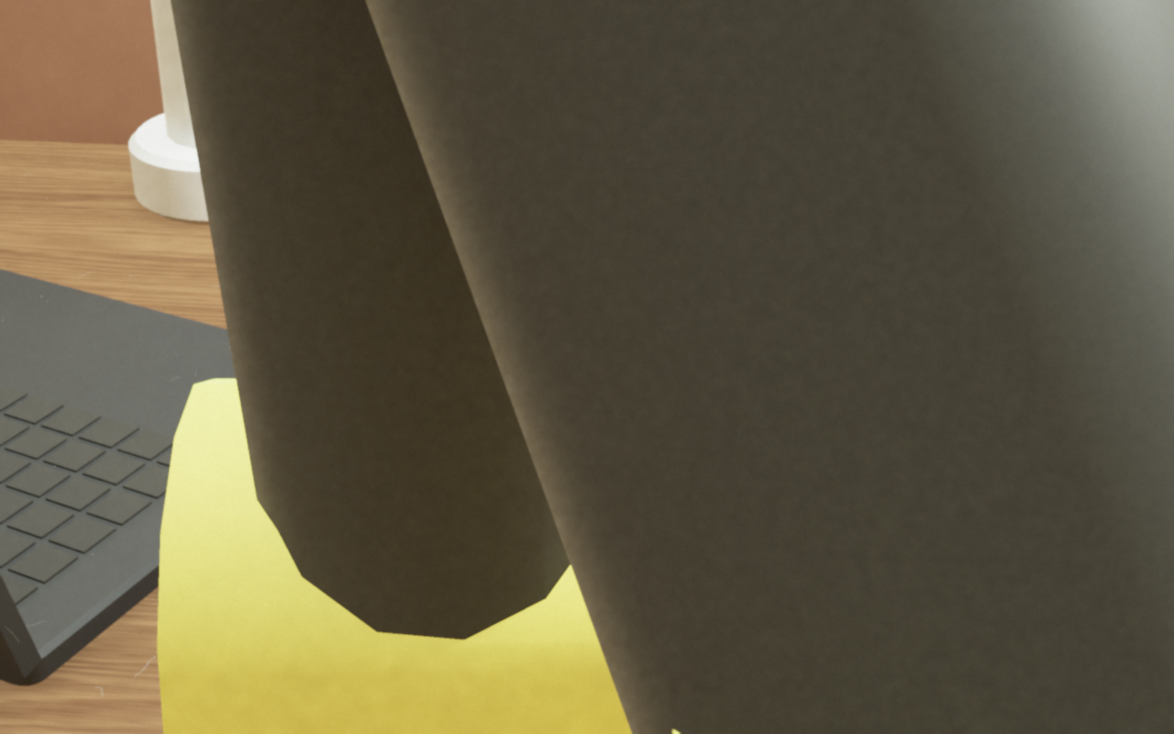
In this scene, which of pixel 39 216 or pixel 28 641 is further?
pixel 39 216

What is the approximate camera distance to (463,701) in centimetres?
30.9

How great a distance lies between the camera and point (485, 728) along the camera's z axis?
31.1 cm

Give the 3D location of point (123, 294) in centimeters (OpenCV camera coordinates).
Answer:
(-21.9, -3.4, 73.3)

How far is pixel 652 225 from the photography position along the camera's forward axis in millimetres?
127

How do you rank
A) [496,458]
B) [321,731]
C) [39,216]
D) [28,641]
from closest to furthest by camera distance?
1. [496,458]
2. [321,731]
3. [28,641]
4. [39,216]

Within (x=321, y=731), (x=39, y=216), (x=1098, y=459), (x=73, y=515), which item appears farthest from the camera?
(x=39, y=216)

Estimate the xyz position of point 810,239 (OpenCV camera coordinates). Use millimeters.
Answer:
(18, -10, 122)

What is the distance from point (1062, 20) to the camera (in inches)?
4.87

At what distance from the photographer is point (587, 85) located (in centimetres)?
12.9

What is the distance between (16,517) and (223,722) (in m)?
0.275

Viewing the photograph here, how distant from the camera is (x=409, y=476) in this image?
0.275m

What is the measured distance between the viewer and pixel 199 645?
0.303m

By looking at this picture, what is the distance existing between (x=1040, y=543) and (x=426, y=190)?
5.29 inches

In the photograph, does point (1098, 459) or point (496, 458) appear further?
point (496, 458)

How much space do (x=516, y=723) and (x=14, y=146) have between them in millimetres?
697

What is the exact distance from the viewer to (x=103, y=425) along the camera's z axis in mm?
604

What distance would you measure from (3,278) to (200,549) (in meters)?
0.462

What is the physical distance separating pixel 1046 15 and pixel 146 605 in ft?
1.500

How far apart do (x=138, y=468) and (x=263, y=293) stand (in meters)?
0.344

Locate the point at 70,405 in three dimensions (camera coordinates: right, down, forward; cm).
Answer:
(-20.6, 1.6, 61.8)

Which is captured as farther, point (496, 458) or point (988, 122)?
point (496, 458)

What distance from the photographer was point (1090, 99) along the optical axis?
0.123m
